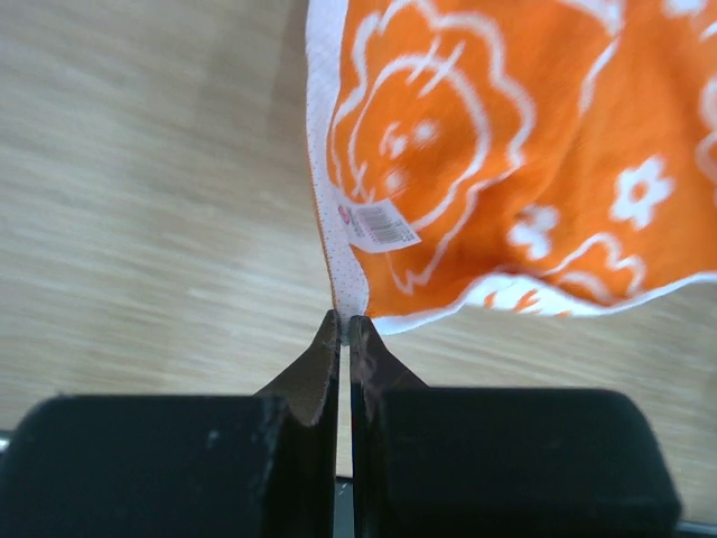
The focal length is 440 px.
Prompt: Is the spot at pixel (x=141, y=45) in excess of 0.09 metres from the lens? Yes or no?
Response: Yes

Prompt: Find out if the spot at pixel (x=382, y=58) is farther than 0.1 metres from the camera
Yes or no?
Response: Yes

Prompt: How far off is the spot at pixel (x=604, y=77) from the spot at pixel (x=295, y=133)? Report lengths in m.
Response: It's about 0.197 metres.

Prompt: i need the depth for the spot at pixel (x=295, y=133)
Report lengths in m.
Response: Roughly 0.254 metres.

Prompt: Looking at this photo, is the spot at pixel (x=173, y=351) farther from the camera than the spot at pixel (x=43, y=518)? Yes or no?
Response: Yes

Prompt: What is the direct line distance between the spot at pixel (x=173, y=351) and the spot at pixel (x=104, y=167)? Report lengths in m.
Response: Around 0.116 metres.

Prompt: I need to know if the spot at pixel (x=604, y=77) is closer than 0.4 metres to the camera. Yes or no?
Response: Yes

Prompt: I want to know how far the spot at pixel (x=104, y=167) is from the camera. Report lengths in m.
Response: It's 0.237 metres away.

